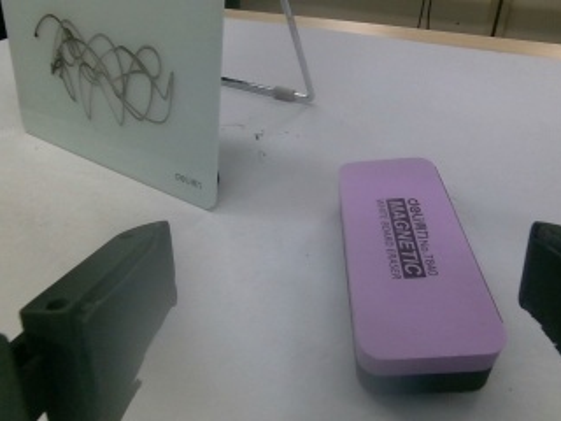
- After rotating the image 180 degrees, would the scribble be shown lower than the eraser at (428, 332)?
- yes
- If the camera wanted to lean toward the eraser, which way would it lean, left or right?
- right
- Once the photo is flipped left to right, which side of the frame holds the scribble, right or left?
- right
- If the scribble were nudged slightly to the right in the image, would the gap between it and the eraser in the photo shrink?
- yes
- If the robot must leave behind whichever item appears nearer the top of the photo, which of the scribble or the eraser does it take?
- the eraser
